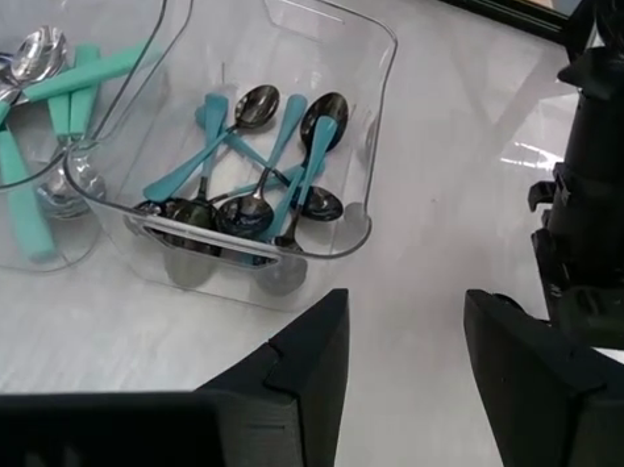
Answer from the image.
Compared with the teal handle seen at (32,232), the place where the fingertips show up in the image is lower.
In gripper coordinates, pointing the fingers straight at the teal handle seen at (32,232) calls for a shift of 235 millimetres to the left and 39 millimetres down.
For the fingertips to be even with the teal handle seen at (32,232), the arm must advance 167 millimetres.
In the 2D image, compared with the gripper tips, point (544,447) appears lower.
